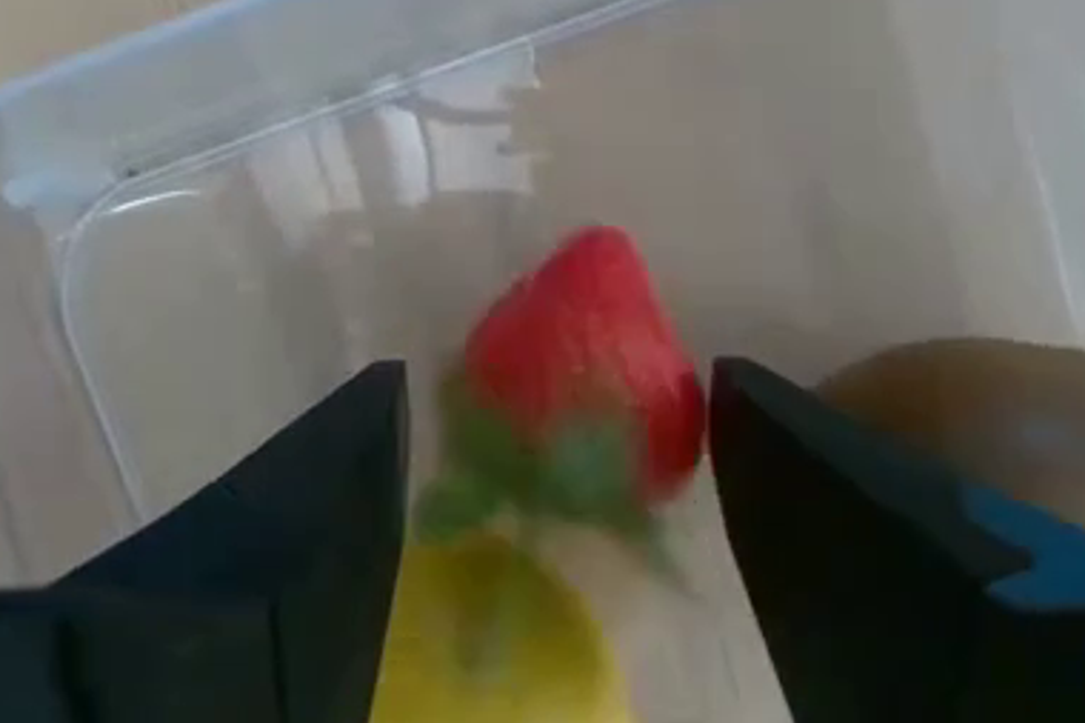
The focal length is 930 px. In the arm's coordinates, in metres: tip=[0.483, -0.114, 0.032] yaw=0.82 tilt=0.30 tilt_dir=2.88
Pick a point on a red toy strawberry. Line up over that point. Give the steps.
Red toy strawberry: pixel (583, 367)
Going straight down, the gripper lands at: (572, 396)
Gap right in the picture ≈ 0.002 m
Gap up in the picture ≈ 0.003 m
Picture right, in the arm's axes = (cos(yaw), sin(yaw)) = (cos(0.82), sin(0.82)) = (0.682, 0.731)
Picture up, in the arm's axes = (-sin(yaw), cos(yaw)) = (-0.731, 0.682)
Move = gap right × picture right + gap up × picture up = 0.002 × (0.682, 0.731) + 0.003 × (-0.731, 0.682) = (-0.001, 0.004) m
Target = tip + move = (0.483, -0.114) + (-0.001, 0.004) = (0.482, -0.110) m
Length of the move = √((-0.001)² + 0.004²) = 0.004 m
Already lined up (within 0.02 m)? 0.004 < 0.02, so yes
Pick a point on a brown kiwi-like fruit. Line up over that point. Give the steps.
Brown kiwi-like fruit: pixel (1009, 424)
Going straight down, the gripper lands at: (572, 396)
Gap right in the picture ≈ 0.047 m
Gap up in the picture ≈ -0.001 m
Picture right, in the arm's axes = (cos(yaw), sin(yaw)) = (cos(0.82), sin(0.82)) = (0.682, 0.731)
Picture up, in the arm's axes = (-sin(yaw), cos(yaw)) = (-0.731, 0.682)
Move = gap right × picture right + gap up × picture up = 0.047 × (0.682, 0.731) + (-0.001) × (-0.731, 0.682) = (0.033, 0.034) m
Target = tip + move = (0.483, -0.114) + (0.033, 0.034) = (0.516, -0.080) m
Length of the move = √(0.033² + 0.034²) = 0.047 m
Already lined up (within 0.02 m)? 0.047 ≥ 0.02, so no
